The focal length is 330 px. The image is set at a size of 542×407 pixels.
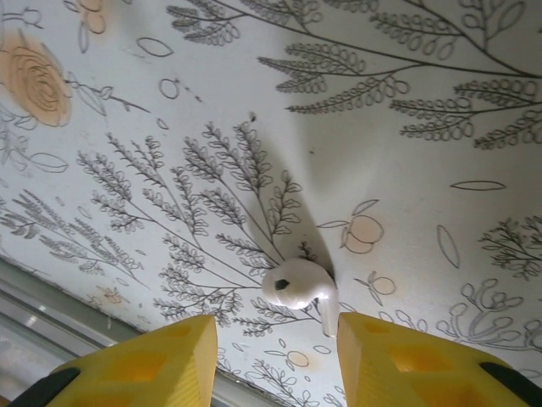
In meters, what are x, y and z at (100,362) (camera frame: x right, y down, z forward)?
(-0.035, 0.032, 0.065)

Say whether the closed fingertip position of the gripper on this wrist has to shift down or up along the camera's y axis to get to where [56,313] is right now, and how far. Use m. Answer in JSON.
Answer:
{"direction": "down", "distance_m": 0.030}

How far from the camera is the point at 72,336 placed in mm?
200

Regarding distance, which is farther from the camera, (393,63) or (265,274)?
(265,274)

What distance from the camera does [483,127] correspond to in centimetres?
7.1

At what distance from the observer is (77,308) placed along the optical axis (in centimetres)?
18.3

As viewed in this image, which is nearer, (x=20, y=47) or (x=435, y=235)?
(x=435, y=235)

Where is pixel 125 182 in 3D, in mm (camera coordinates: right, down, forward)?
(-54, -8, 121)

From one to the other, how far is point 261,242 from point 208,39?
0.062 meters

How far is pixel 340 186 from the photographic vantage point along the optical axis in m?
0.090

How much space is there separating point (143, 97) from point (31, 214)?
0.099 meters

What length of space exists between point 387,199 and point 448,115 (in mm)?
25

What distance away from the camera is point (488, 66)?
0.066 meters

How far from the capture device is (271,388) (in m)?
0.151

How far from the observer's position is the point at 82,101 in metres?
0.109

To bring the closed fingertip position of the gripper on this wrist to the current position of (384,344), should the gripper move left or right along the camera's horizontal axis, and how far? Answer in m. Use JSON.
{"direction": "right", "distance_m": 0.023}

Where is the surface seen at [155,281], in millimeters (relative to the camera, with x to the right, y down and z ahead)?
(-51, 34, 143)

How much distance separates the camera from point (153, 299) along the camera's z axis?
150 millimetres

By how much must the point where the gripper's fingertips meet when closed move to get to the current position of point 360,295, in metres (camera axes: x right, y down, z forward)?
(0.027, -0.006, 0.012)

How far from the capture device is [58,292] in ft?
0.604

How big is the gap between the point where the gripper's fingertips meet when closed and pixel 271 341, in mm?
45

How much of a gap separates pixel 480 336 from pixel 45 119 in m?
0.163

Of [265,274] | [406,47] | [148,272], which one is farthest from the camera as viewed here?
[148,272]

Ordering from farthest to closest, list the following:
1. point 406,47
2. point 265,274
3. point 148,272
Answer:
point 148,272
point 265,274
point 406,47

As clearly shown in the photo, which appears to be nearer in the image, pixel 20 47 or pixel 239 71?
pixel 239 71

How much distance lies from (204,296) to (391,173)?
0.091m

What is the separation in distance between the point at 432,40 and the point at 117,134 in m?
0.096
